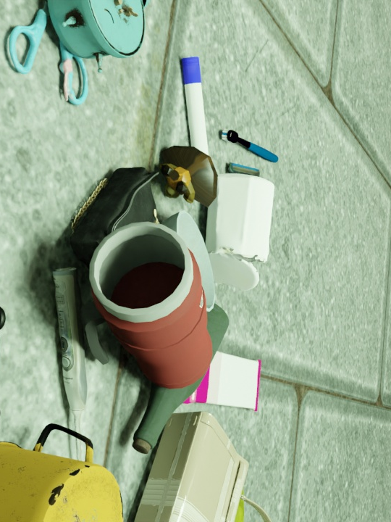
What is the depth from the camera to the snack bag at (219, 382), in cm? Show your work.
Edge pixels: (183, 402), (258, 409)
Physical span across the line of sight ≈ 9.2 cm
Span in the image = √((258 - 183)² + (409 - 402)²) = 75 px
Focal length ≈ 660 px
Distance = focal length × physical span / span in the image = 660 × 9.2 / 75 = 81.0 cm
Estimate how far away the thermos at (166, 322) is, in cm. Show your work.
Edge pixels: (107, 235), (202, 376)
Physical span across the line of sight ≈ 14.7 cm
Span in the image = √((202 - 107)² + (376 - 235)²) = 170 px
Distance = focal length × physical span / span in the image = 660 × 14.7 / 170 = 57.1 cm
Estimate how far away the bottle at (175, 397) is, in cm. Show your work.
Edge pixels: (228, 318), (133, 446)
Physical span across the line of sight ≈ 16.4 cm
Span in the image = √((228 - 133)² + (446 - 318)²) = 159 px
Distance = focal length × physical span / span in the image = 660 × 16.4 / 159 = 68.1 cm
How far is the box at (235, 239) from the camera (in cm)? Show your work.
Edge pixels: (242, 173), (232, 287)
Physical span across the line of sight ≈ 13.2 cm
Span in the image = √((242 - 232)² + (287 - 173)²) = 114 px
Distance = focal length × physical span / span in the image = 660 × 13.2 / 114 = 76.4 cm
